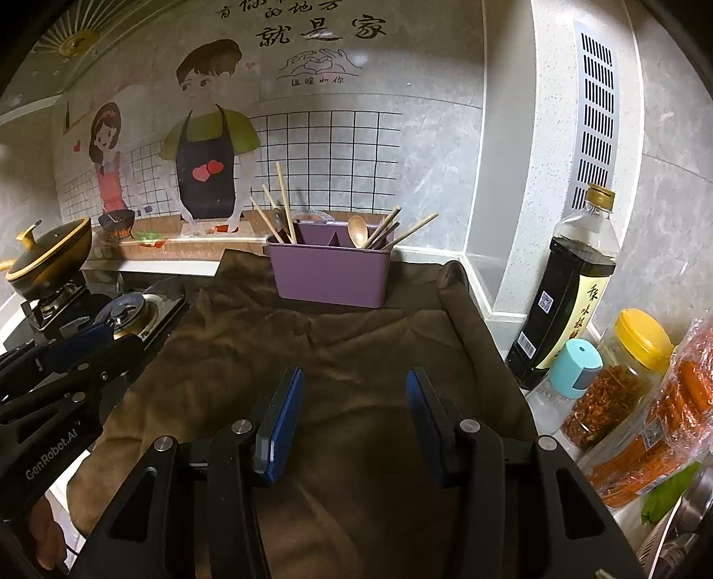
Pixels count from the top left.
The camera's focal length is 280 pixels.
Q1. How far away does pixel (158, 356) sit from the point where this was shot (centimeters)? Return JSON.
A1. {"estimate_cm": 31.2}

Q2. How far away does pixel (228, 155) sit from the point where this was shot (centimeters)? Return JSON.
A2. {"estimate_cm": 45.0}

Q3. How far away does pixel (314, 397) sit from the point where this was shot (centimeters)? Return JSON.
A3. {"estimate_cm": 29.5}

